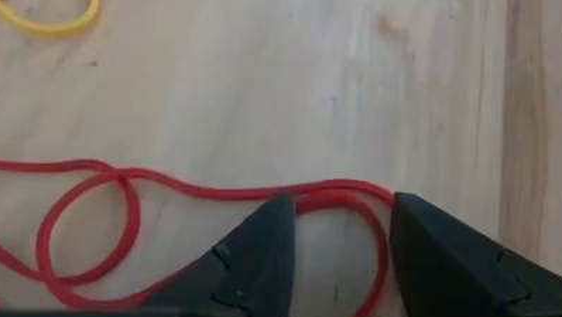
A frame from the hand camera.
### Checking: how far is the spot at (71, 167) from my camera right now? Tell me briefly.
That's 4.6 in.

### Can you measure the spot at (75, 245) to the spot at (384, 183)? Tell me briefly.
Roughly 3.0 in.

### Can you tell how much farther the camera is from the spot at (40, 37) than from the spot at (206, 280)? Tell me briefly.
By about 2.6 in.

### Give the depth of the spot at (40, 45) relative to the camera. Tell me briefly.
About 5.1 in.

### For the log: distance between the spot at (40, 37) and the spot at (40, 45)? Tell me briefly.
Looks like 0.1 in.

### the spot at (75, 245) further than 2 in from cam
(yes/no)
yes

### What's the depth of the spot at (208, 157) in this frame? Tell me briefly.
The camera is 4.6 in from the spot at (208, 157).

